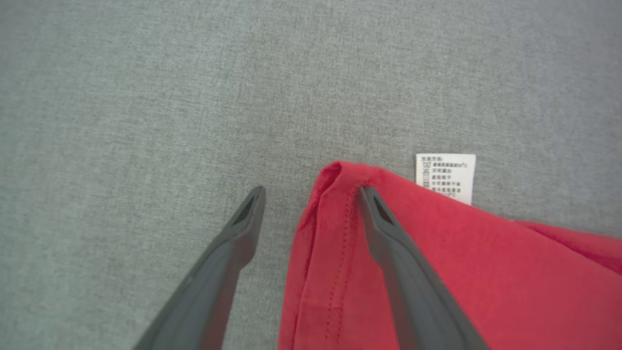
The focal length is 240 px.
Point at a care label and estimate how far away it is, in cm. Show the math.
Position in the image: (445, 177)
Edges: (415, 174), (473, 179)
Span in pixels = √((473 − 415)² + (179 − 174)²) = 58 px
True span ≈ 2.6 cm
Distance = focal length × true span / span in pixels = 240 × 2.6 / 58 = 10.8 cm
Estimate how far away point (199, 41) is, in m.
0.116
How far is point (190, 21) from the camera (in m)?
0.118
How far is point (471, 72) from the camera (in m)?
0.112
